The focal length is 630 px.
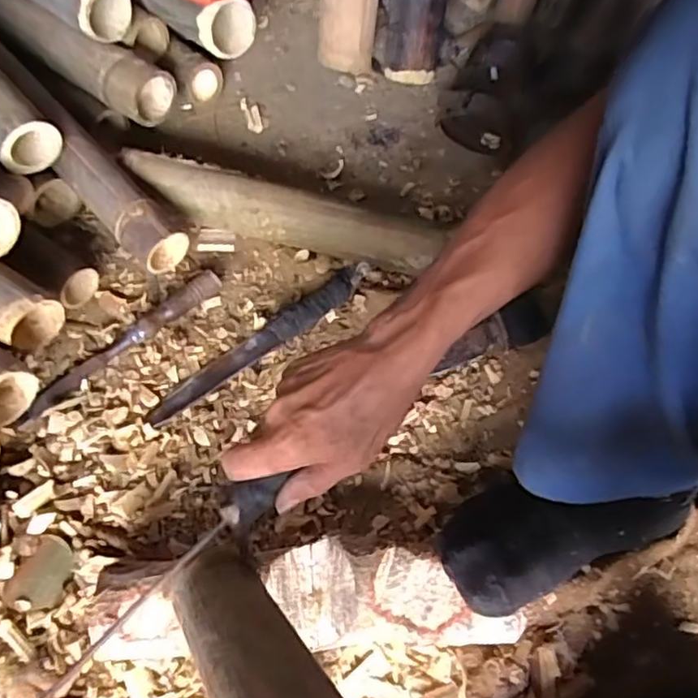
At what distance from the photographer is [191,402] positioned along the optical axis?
622 mm

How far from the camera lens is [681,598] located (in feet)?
1.821

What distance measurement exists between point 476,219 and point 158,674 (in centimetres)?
43.1

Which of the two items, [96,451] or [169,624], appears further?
[96,451]

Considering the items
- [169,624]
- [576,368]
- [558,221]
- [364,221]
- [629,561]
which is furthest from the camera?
[364,221]

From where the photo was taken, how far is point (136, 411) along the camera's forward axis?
614 mm

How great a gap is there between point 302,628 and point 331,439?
7.08 inches

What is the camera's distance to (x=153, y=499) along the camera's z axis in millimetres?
577

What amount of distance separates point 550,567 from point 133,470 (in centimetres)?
37.6

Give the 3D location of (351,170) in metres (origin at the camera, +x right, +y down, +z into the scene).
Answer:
(0.004, -0.220, 0.783)

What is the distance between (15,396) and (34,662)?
217 millimetres

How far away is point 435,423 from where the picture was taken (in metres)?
0.624

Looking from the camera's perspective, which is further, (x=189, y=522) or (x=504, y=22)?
(x=504, y=22)

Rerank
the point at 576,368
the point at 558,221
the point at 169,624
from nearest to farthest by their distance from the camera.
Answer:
the point at 576,368, the point at 558,221, the point at 169,624

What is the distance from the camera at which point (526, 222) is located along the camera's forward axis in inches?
16.83

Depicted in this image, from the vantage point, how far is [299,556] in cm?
52.4

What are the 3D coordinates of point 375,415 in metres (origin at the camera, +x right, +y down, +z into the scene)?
(0.018, 0.044, 0.421)

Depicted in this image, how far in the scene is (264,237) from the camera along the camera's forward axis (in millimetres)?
693

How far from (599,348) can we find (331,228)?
367mm

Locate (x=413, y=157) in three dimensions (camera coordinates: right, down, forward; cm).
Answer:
(8.1, -24.1, 79.5)

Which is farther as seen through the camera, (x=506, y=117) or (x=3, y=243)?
(x=506, y=117)

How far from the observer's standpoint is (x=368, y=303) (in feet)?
2.208

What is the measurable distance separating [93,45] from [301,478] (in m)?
0.562
